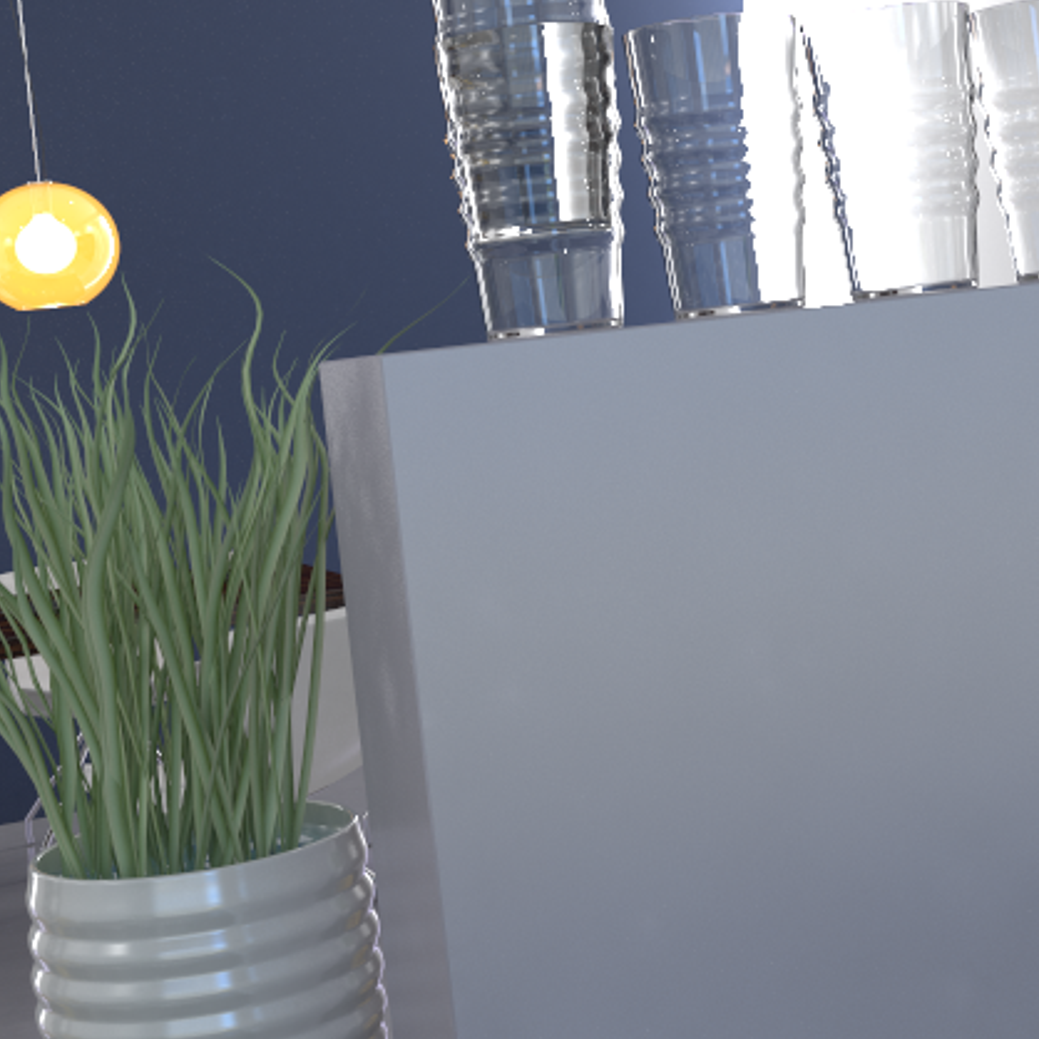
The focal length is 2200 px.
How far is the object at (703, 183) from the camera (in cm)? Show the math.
Endpoints: (707, 15), (740, 312)
Actual span ≈ 12.2 cm
Span in pixels = √((740 − 707)² + (312 − 15)²) = 299 px
Depth = focal length × actual span ÷ span in pixels = 2200 × 12.2 ÷ 299 = 89.8 cm
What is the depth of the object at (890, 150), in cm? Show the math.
Endpoints: (884, 5), (918, 293)
Actual span ≈ 12.3 cm
Span in pixels = √((918 − 884)² + (293 − 5)²) = 290 px
Depth = focal length × actual span ÷ span in pixels = 2200 × 12.3 ÷ 290 = 93.3 cm
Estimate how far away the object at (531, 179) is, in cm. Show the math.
Endpoints: (525, 21), (551, 330)
Actual span ≈ 12.3 cm
Span in pixels = √((551 − 525)² + (330 − 21)²) = 310 px
Depth = focal length × actual span ÷ span in pixels = 2200 × 12.3 ÷ 310 = 87.3 cm
